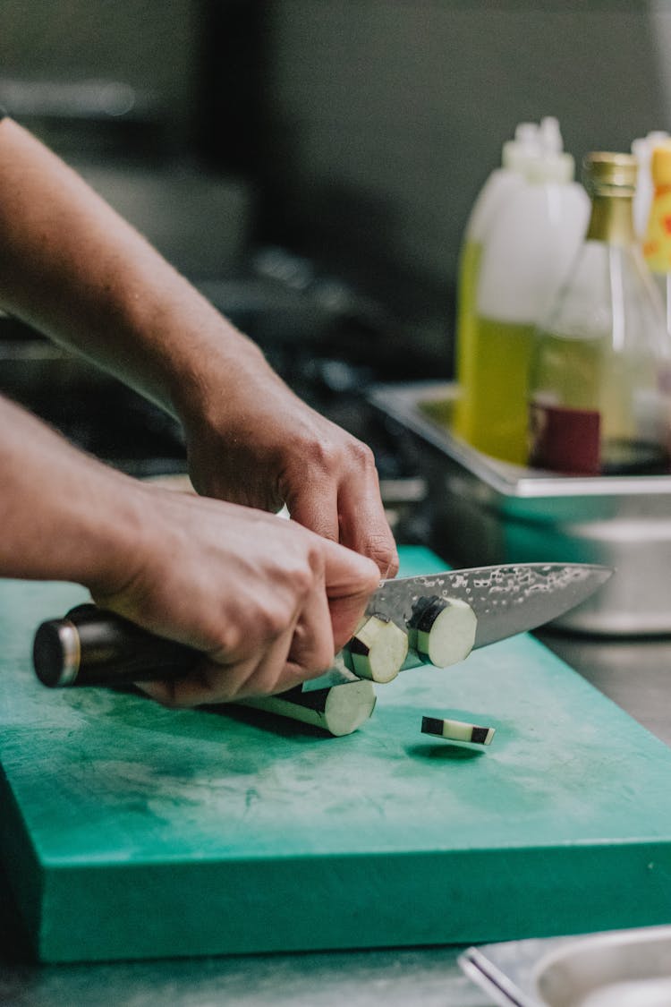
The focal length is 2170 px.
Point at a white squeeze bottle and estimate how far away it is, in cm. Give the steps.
Position in the image: (522, 291)
Opposite edges: (485, 451), (555, 119)
Size in the image = √((555 - 485)² + (451 - 119)²) = 339 px
Actual size ≈ 23.7 cm
Depth = focal length · actual size / size in the image = 2170 · 23.7 / 339 = 151.7 cm
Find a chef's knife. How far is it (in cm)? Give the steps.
Position in the image: (395, 603)
Opposite edges: (33, 660), (608, 575)
Size in the image = √((608 - 33)² + (660 - 575)²) = 581 px
Actual size ≈ 31.4 cm
Depth = focal length · actual size / size in the image = 2170 · 31.4 / 581 = 117.3 cm
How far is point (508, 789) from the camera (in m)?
1.102
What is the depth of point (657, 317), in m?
1.418
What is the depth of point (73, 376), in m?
2.054
